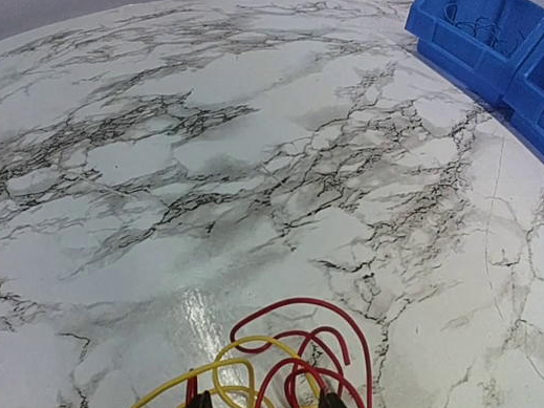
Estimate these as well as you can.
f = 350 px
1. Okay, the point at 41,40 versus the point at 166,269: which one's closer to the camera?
Closer: the point at 166,269
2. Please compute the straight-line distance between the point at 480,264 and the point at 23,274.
They're about 25.5 cm apart.
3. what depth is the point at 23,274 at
I'd estimate 14.8 cm.
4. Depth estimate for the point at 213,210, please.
Depth: 18.9 cm.
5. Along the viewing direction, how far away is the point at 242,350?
It's about 14.0 cm away.
